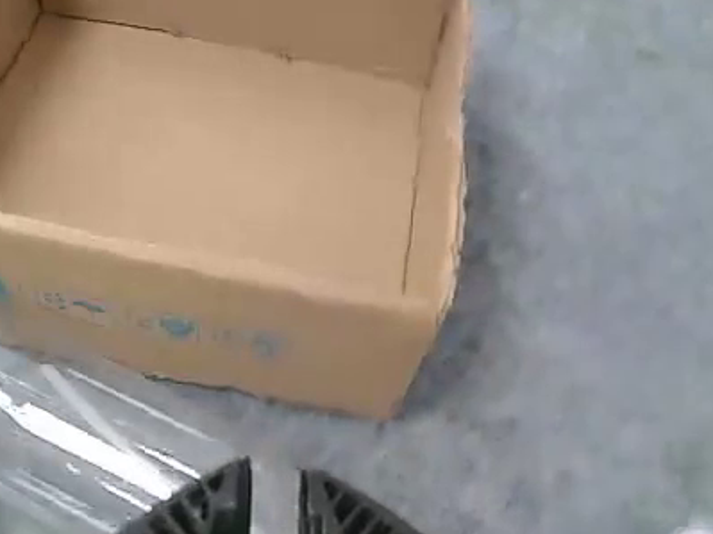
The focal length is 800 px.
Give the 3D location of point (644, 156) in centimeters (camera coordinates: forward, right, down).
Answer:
(33.4, 11.6, -4.4)

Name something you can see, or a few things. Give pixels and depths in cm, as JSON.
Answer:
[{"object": "bottle", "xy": [47, 418], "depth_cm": 21.7}]

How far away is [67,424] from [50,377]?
0.016 meters

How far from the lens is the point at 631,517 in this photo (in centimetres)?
23.5

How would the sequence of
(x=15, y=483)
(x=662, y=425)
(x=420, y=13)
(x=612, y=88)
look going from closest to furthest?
(x=15, y=483), (x=662, y=425), (x=420, y=13), (x=612, y=88)

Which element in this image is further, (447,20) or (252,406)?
(447,20)

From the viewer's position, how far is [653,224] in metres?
0.311

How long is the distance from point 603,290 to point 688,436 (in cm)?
5.7

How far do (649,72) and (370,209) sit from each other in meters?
0.161

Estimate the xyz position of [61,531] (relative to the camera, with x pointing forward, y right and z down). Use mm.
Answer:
(199, -75, 67)

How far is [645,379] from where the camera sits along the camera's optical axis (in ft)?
0.875

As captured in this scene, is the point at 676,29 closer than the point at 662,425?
No

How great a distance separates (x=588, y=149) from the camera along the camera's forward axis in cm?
33.0

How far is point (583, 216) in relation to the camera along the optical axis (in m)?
0.306

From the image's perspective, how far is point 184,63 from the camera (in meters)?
0.320

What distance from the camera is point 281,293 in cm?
19.0

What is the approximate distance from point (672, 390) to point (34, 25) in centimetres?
27.2

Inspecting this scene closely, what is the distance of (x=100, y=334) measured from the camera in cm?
22.0
